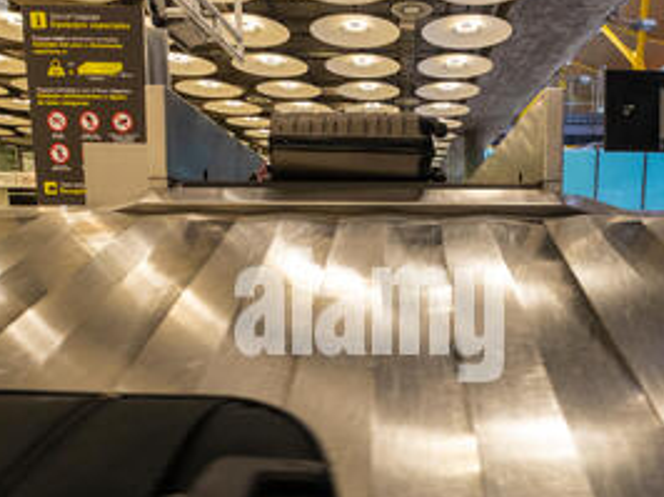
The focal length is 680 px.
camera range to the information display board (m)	4.9
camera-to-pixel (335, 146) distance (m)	2.5
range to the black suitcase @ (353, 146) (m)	2.5
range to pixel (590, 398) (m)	1.4
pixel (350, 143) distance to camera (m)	2.5
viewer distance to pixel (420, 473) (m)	1.2
